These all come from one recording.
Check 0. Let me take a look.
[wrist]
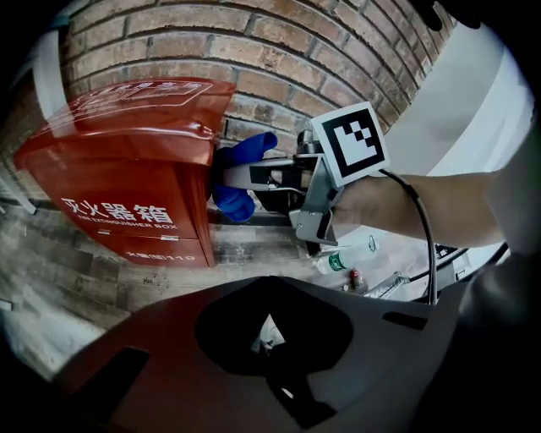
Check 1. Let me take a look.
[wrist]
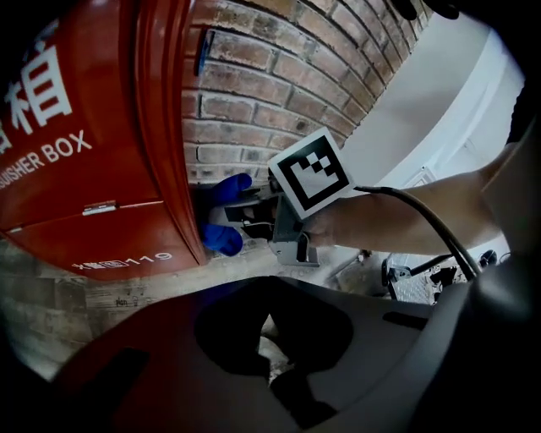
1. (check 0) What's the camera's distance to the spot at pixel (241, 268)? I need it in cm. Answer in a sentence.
Looking through the camera, the spot at pixel (241, 268) is about 51.8 centimetres away.
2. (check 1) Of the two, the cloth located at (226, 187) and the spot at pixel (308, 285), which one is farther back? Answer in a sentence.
For the cloth located at (226, 187) versus the spot at pixel (308, 285), the deeper object is the cloth located at (226, 187).
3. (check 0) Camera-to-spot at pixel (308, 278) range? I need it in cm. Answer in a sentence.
Relative to the camera, the spot at pixel (308, 278) sits at a depth of 59.9 centimetres.
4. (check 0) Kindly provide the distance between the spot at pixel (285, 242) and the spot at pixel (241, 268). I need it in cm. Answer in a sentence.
The 3D distance between the spot at pixel (285, 242) and the spot at pixel (241, 268) comes to 26.4 centimetres.
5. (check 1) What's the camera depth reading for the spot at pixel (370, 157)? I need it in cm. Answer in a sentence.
The spot at pixel (370, 157) appears at a camera distance of 36.3 centimetres.
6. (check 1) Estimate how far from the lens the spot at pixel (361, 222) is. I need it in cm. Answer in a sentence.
Measured from the camera, the spot at pixel (361, 222) is 12.2 centimetres away.
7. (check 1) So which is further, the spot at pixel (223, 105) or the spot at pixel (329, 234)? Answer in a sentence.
As for the spot at pixel (223, 105) and the spot at pixel (329, 234), the farther away is the spot at pixel (223, 105).
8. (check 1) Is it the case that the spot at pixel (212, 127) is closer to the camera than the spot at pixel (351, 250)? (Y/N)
Y
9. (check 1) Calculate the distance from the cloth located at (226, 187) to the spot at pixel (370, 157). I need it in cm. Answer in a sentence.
The Euclidean distance from the cloth located at (226, 187) to the spot at pixel (370, 157) measures 48.8 centimetres.
